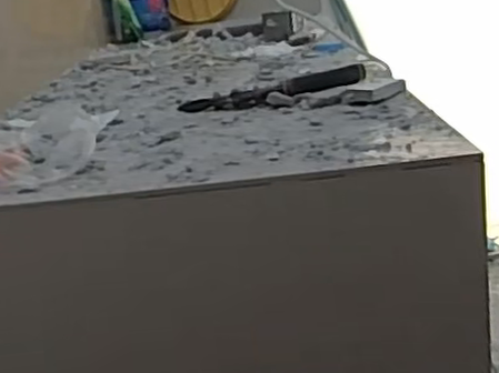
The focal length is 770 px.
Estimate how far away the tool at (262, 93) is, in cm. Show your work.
Opposite edges: (181, 112), (365, 69)
Actual size across the view ≈ 24.7 cm
Size in the image = √((365 − 181)² + (112 − 69)²) = 189 px
Distance = focal length × actual size ÷ size in the image = 770 × 24.7 ÷ 189 = 100.6 cm
